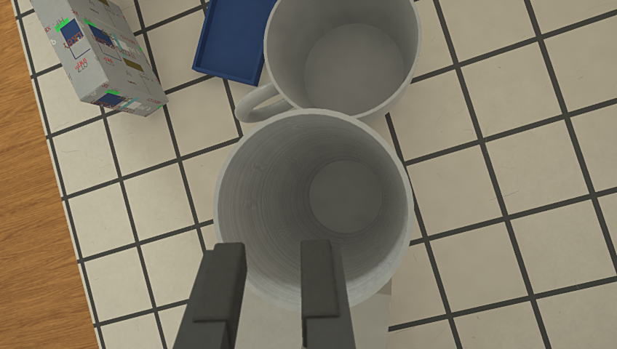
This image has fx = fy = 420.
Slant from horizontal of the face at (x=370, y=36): 0 deg
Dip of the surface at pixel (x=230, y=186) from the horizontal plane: 89 deg
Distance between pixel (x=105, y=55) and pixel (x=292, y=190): 6.5 inches
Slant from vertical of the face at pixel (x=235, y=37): 90 deg
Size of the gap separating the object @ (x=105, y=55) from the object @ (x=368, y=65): 3.3 inches
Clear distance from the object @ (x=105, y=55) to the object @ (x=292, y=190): 5.1 inches
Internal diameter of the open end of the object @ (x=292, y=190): 3.5 inches
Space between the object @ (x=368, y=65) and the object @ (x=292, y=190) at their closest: 0.2 inches
